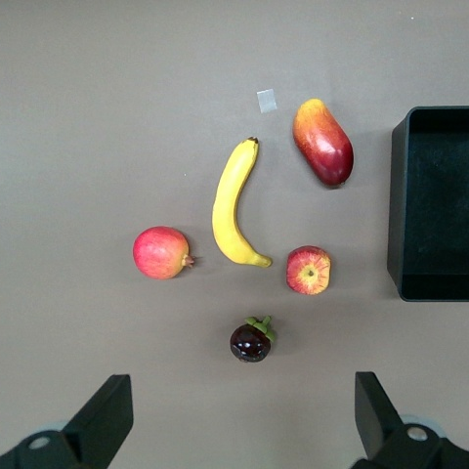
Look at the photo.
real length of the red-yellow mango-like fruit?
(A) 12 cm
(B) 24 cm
(A) 12 cm

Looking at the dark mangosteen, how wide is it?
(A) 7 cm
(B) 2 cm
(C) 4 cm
(A) 7 cm

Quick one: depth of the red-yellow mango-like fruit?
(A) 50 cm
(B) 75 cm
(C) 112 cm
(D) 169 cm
(A) 50 cm

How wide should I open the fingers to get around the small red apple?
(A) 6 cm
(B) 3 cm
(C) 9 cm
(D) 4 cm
(A) 6 cm

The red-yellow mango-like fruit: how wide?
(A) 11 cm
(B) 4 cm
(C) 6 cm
(C) 6 cm

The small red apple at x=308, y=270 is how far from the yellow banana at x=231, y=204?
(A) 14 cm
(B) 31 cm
(A) 14 cm

